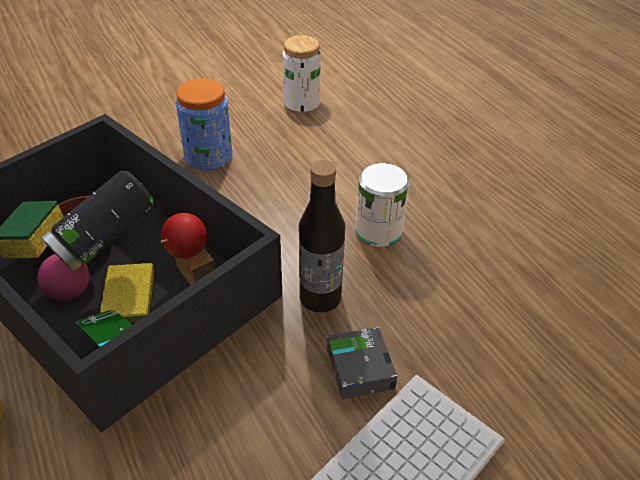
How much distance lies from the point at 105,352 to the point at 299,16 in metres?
1.09

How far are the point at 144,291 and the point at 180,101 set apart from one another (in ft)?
1.08

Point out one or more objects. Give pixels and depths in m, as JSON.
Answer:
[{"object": "jar", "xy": [301, 73], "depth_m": 1.220}, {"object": "box", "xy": [361, 363], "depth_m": 0.833}]

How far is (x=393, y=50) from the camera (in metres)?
1.47

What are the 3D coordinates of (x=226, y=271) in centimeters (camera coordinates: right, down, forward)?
(-11.5, 3.9, 81.8)

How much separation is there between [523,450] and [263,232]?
41.4 cm

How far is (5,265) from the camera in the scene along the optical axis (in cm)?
98.0

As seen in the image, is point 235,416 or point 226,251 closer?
point 235,416

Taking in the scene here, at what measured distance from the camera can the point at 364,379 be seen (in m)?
0.82

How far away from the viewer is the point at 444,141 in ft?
4.01

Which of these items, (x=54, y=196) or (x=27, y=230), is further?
(x=54, y=196)

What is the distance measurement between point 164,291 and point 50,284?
5.95 inches

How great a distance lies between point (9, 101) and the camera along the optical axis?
1299 mm

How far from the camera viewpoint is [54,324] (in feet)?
2.96

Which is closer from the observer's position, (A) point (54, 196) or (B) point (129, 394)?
(B) point (129, 394)

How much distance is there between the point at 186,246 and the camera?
89.2cm

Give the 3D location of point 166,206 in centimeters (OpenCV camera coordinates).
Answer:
(-24.0, -5.2, 104.3)

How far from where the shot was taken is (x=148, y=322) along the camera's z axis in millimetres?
759
